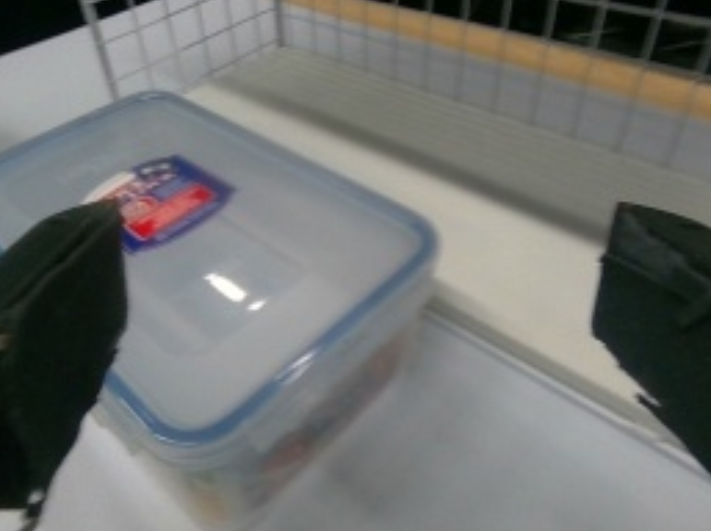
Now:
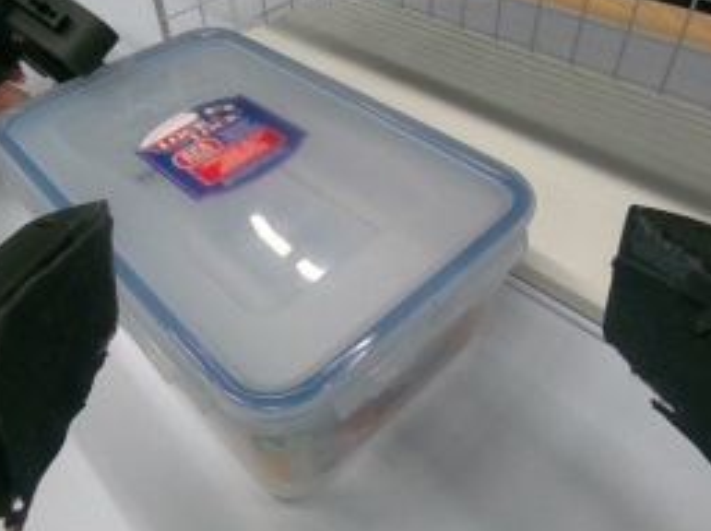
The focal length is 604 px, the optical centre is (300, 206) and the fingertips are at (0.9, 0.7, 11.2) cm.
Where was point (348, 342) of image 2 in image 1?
[267, 378]
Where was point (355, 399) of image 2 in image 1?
[274, 432]
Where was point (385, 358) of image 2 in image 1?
[301, 391]
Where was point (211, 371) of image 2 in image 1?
[138, 414]
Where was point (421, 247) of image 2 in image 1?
[338, 288]
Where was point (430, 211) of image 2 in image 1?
[348, 254]
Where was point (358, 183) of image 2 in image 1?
[283, 232]
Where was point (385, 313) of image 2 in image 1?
[302, 350]
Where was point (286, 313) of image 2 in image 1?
[210, 355]
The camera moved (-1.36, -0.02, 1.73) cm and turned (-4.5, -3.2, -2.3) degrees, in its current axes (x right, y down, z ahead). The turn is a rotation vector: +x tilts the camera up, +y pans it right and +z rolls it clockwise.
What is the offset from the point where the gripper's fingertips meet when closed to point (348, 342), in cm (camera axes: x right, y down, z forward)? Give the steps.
Same point in image 1: (267, 378)
Lens distortion: small
Corrected for the turn = (267, 378) rotated by (4.5, 3.2, 2.3) degrees = (295, 327)
Disparity in x = 295 - 348 = -53 px
Pixels from centre = 295 - 300 = -5 px
Depth = (focal length * move right - pixels from centre * move ahead) / disparity = (604 * (-1.36) - (-5) * 1.73) / (-53) = (-821.44 - (-8.65)) / (-53) = -812.79 / (-53) = 15.3 cm
Right of the camera = (x - centre x) * depth / focal length = (348 - 300) * 15.3 / 604 = 1.2 cm
Down from the camera = (y - centre y) * depth / focal length = (342 - 206) * 15.3 / 604 = 3.4 cm
From the fingertips = (right, down, depth) - fingertips = (1.2, 3.4, 15.3) - (0.9, 0.7, 11.2) = (0.3, 2.7, 4.1) cm
Is that point where the fingertips would close? no
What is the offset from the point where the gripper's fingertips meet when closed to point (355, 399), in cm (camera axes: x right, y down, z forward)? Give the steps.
Same point in image 1: (274, 432)
Lens distortion: small
Corrected for the turn = (274, 432) rotated by (4.5, 3.2, 2.3) degrees = (300, 379)
Disparity in x = 300 - 355 = -55 px
Pixels from centre = 300 - 300 = 0 px
Depth = (focal length * move right - pixels from centre * move ahead) / disparity = (604 * (-1.36) - 0 * 1.73) / (-55) = (-821.44 - 0) / (-55) = -821.44 / (-55) = 14.9 cm
Right of the camera = (x - centre x) * depth / focal length = (355 - 300) * 14.9 / 604 = 1.4 cm
Down from the camera = (y - centre y) * depth / focal length = (399 - 206) * 14.9 / 604 = 4.8 cm
From the fingertips = (right, down, depth) - fingertips = (1.4, 4.8, 14.9) - (0.9, 0.7, 11.2) = (0.5, 4.1, 3.7) cm
Is that point where the fingertips would close? no
